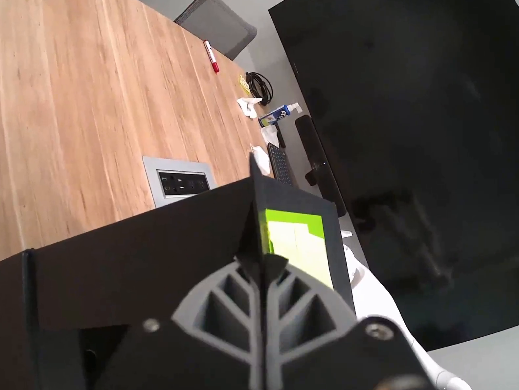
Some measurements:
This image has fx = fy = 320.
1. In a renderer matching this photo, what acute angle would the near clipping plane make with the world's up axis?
23 degrees
